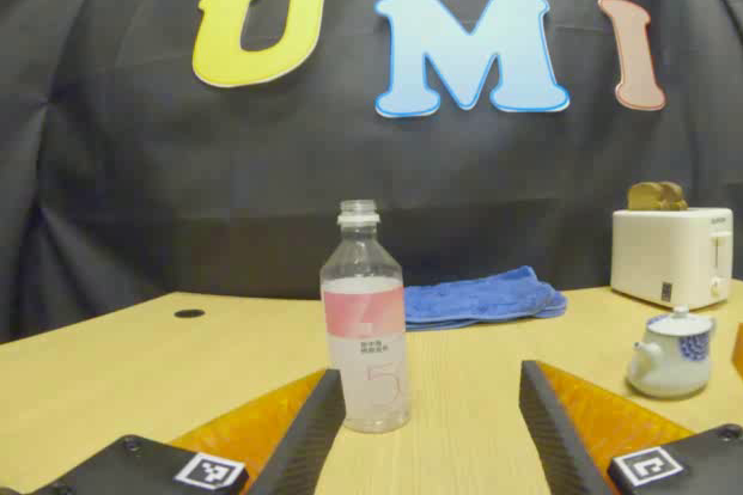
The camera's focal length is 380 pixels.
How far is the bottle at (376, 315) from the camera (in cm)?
29.9
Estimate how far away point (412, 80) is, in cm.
73.4
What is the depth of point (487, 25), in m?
0.740
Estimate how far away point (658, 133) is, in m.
0.755
